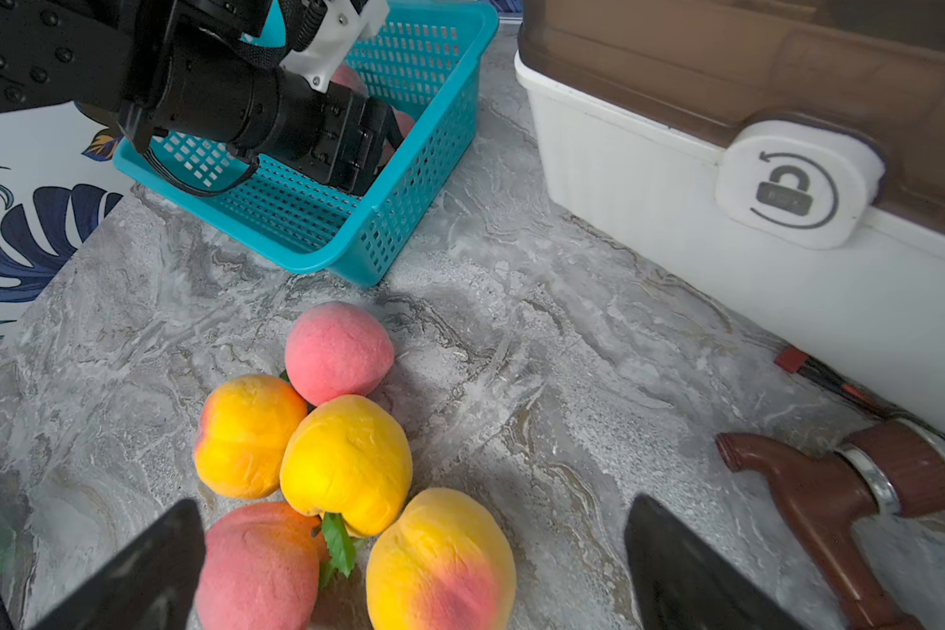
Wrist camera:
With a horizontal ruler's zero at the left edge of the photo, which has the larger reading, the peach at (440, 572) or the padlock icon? the padlock icon
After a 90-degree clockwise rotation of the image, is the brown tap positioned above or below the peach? below
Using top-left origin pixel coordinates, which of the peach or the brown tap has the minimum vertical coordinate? the brown tap
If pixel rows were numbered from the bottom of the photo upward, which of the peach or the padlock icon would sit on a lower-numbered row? the peach
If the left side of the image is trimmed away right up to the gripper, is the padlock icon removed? no
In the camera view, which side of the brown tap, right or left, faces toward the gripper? left
